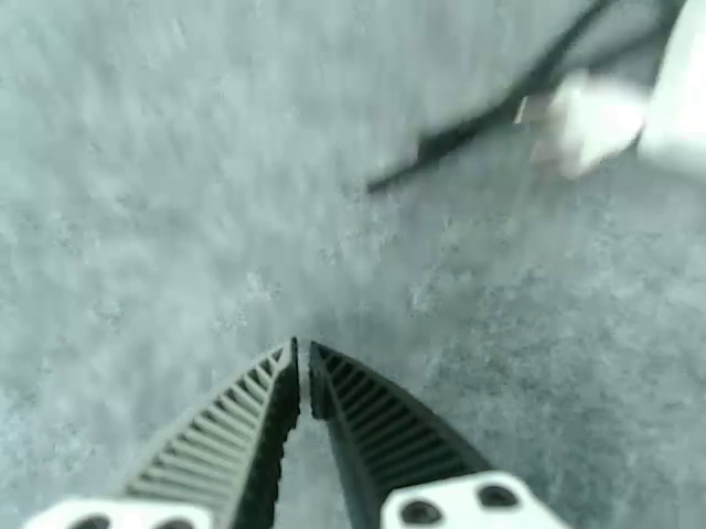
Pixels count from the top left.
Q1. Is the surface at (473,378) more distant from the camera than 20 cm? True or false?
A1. false

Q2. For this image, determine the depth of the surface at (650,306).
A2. About 14.3 cm from the camera.

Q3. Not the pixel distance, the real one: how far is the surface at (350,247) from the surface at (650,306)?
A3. approx 8.7 cm

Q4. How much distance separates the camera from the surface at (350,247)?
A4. Looks like 14.6 cm.

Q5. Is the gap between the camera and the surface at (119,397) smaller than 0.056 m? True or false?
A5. false

